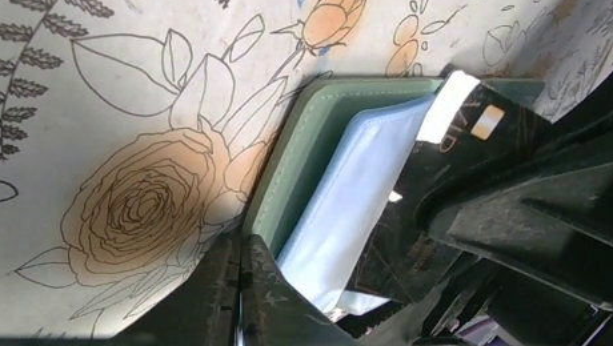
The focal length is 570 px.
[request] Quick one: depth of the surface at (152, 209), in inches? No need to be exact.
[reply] 5 inches
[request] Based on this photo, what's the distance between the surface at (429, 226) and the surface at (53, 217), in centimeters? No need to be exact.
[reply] 14 centimeters
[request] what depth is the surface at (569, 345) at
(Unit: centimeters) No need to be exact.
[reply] 42 centimeters
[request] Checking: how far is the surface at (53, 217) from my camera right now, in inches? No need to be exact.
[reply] 4 inches
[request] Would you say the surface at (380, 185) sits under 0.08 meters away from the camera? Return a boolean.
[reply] false
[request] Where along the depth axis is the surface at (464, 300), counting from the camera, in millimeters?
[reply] 421 millimeters
